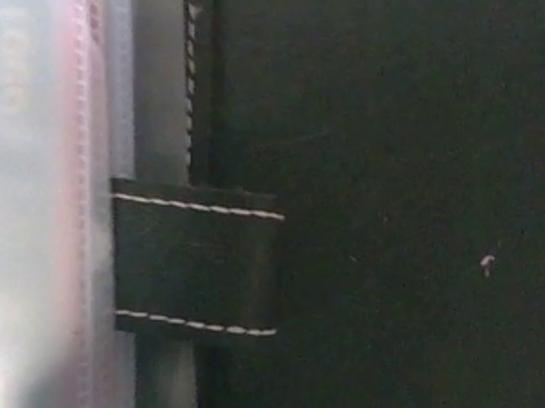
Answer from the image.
**Question:** How long would a straight line from the surface at (169, 101) to the surface at (468, 78) be? Round it.
**Answer:** Approximately 5 centimeters

**Question:** If I'm looking through this camera, how far away is the surface at (454, 49)? Round it.
**Answer:** Approximately 12 centimeters

**Question:** How far back from the lens is the surface at (468, 78)? Round it.
**Answer:** Approximately 12 centimeters

**Question:** How far back from the lens is the surface at (169, 101)? Round it.
**Answer:** Approximately 11 centimeters

**Question:** Depth to the surface at (283, 189), please. Round it.
**Answer:** Approximately 12 centimeters

**Question:** is the camera less than 5 centimeters away from the surface at (445, 196)
Write 1 for yes and 0 for no.
**Answer:** 0

**Question:** Length of the straight line joining the surface at (454, 49) and the surface at (445, 196)? Round it.
**Answer:** Approximately 2 centimeters

